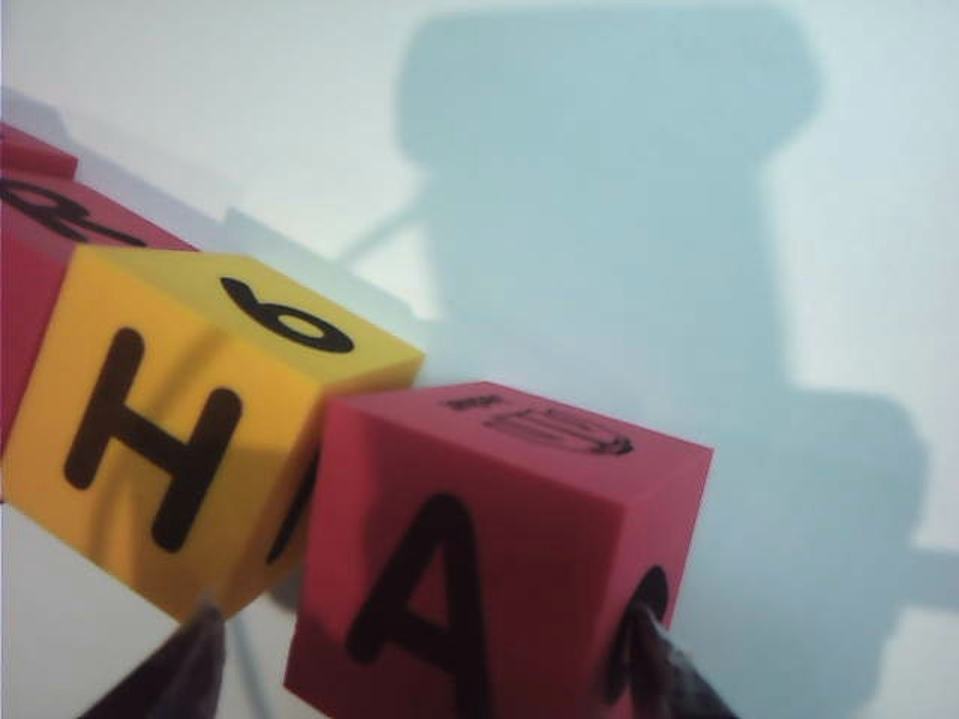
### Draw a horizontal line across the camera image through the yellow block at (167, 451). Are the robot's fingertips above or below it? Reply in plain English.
In the camera image, the robot's fingertips are below the yellow block at (167, 451).

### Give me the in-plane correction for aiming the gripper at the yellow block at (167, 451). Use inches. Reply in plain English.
1.8 in to the left and 0.3 in up in the gripper's own frame.

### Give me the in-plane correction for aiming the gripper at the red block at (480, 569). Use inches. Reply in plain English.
0.3 in to the right and 0.3 in up in the gripper's own frame.

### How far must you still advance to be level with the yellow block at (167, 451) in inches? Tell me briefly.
About 1.1 in.

